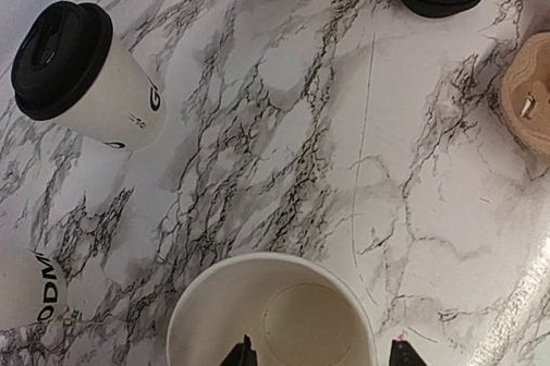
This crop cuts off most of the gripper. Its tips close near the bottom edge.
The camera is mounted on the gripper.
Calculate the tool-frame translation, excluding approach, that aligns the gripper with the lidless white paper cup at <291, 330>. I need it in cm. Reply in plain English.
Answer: Aligning the claw with the lidless white paper cup at <291, 330> in the gripper's frame takes 2 centimetres to the left and 11 centimetres down.
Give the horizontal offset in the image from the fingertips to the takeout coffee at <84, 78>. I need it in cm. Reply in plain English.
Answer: The TCP must translate sideways to align with the takeout coffee at <84, 78>, by 14 centimetres to the left.
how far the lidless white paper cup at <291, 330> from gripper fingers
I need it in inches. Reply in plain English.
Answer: The gap from the gripper tips to the lidless white paper cup at <291, 330> is around 6 inches.
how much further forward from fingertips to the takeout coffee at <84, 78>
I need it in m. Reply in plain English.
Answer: In the gripper's forward direction, the gap from the tips to the takeout coffee at <84, 78> measures 0.13 metres.
